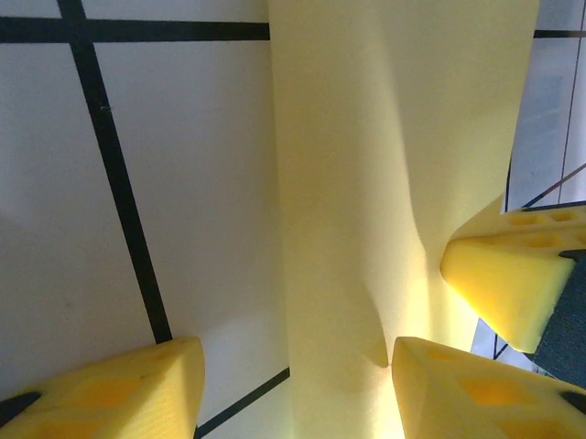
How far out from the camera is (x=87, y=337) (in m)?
0.08

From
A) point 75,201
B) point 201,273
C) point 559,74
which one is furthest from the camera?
point 559,74

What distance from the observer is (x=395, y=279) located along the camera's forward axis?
0.12m

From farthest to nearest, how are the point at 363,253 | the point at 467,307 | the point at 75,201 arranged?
the point at 467,307
the point at 363,253
the point at 75,201

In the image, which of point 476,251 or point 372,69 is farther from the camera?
point 476,251

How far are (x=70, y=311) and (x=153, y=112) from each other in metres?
0.04

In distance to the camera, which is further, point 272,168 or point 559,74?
point 559,74

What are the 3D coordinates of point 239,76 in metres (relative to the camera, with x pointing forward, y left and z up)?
(0.087, 0.013, 0.035)

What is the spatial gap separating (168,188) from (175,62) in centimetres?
2.7

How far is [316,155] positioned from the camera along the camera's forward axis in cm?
10.0

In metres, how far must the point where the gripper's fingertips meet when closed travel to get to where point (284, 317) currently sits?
0.02

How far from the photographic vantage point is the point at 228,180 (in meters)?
0.09

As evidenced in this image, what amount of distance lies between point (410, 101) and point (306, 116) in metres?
0.04

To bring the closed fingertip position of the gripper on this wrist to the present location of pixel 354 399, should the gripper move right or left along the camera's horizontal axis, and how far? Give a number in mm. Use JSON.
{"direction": "right", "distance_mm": 21}

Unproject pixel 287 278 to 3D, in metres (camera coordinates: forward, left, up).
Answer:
(0.110, 0.001, -0.017)

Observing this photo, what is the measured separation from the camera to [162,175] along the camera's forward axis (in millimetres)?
80

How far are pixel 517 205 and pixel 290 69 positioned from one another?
0.630 ft

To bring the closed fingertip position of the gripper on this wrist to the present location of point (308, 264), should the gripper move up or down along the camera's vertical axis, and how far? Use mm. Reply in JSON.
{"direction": "up", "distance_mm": 21}

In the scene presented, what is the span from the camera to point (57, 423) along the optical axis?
0.06 metres

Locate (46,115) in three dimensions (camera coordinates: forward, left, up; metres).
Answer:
(0.065, 0.044, 0.019)

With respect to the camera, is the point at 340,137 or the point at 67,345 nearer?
the point at 67,345

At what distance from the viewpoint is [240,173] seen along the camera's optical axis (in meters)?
0.09

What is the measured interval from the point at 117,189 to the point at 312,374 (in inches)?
3.34

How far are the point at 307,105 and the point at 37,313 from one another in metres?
0.08

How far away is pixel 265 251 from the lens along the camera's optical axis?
10.3cm

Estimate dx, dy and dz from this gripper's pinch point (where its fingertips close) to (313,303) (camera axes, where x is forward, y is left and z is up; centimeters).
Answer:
(1.8, -0.5, 0.9)

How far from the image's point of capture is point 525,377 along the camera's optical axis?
69 mm
